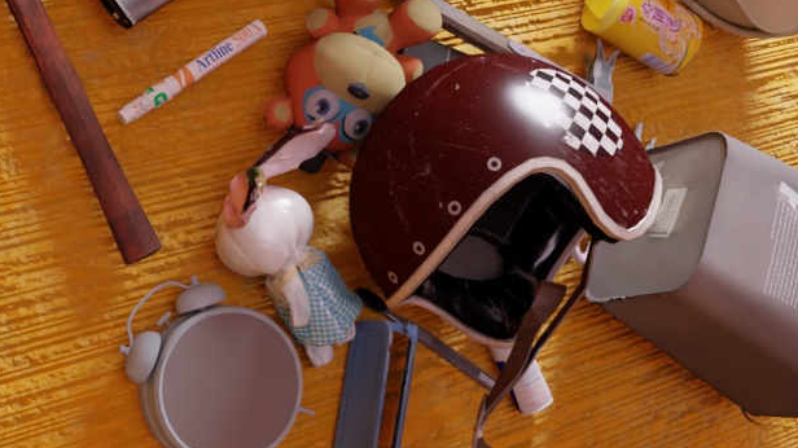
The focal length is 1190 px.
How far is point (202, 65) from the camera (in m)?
0.967
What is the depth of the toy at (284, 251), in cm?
94.5
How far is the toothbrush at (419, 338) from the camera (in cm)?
101.6
